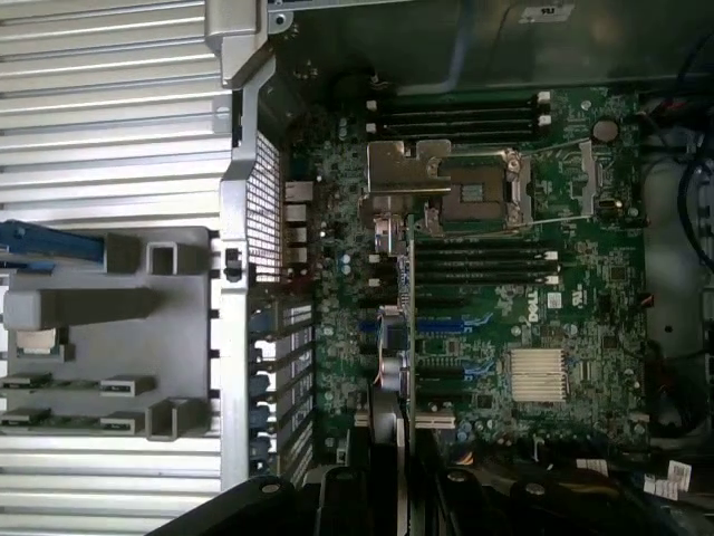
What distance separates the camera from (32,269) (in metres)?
0.430

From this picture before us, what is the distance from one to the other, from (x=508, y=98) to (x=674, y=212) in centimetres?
17.5

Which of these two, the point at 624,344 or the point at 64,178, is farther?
the point at 64,178

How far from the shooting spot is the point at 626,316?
1.218 ft

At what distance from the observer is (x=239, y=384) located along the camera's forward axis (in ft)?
0.822

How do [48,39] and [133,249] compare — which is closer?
[133,249]

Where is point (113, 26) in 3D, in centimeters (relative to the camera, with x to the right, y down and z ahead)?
(-25.3, -25.8, 45.3)

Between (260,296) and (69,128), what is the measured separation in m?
0.327

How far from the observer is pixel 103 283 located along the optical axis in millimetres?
436

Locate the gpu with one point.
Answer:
(405, 336)

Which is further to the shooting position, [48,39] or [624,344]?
[48,39]

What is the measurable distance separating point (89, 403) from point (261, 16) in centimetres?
38.8

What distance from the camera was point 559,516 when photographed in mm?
89

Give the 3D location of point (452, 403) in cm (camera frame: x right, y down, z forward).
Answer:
(8.5, 11.4, 38.4)

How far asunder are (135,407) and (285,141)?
29.5cm

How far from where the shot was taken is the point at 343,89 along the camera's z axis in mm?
380

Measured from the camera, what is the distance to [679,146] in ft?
1.238

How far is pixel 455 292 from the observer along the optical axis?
38.7 centimetres
